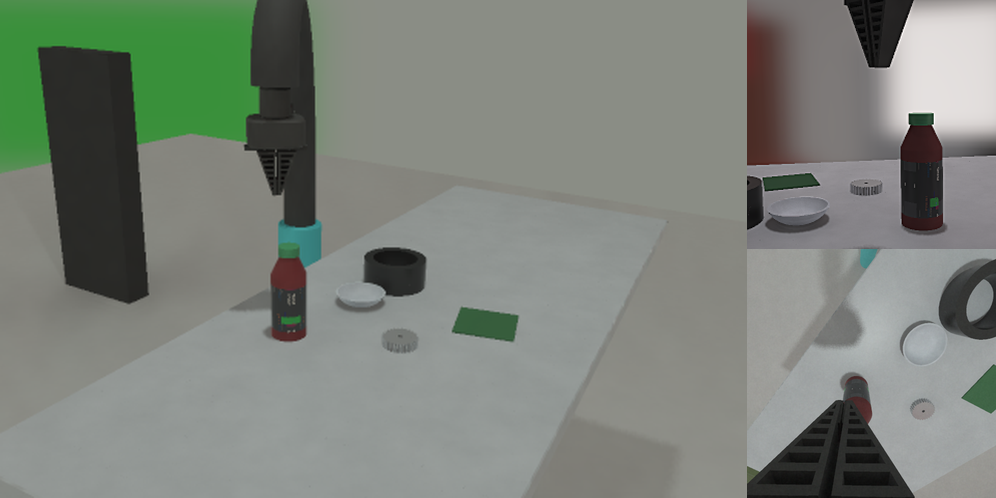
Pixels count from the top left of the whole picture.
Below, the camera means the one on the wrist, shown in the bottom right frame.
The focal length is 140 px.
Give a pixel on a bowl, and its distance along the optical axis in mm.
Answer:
[925,344], 291 mm

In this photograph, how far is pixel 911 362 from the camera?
28.7 centimetres

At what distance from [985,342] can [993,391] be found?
0.119 metres

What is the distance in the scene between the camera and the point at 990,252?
247mm

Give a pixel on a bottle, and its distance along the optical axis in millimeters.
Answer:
[859, 395], 236 millimeters

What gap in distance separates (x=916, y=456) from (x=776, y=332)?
4.125 feet

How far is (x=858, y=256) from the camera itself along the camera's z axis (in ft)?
3.186

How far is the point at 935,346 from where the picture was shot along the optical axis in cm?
29.2

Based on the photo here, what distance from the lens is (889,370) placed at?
12.18 inches

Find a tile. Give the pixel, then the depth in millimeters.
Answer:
(992, 389), 350 millimeters

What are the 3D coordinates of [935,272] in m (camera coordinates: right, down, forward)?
(0.102, -0.163, 0.248)

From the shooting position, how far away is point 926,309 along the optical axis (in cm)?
26.9

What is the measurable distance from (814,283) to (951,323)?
1081 millimetres

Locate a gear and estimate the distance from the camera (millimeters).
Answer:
(922,409), 342 millimeters

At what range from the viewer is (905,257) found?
234mm

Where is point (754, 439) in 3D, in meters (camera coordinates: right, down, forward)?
(-0.311, 0.176, 0.352)

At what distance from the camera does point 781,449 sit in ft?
1.225

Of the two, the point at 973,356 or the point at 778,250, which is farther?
the point at 778,250

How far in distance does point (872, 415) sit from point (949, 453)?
258mm
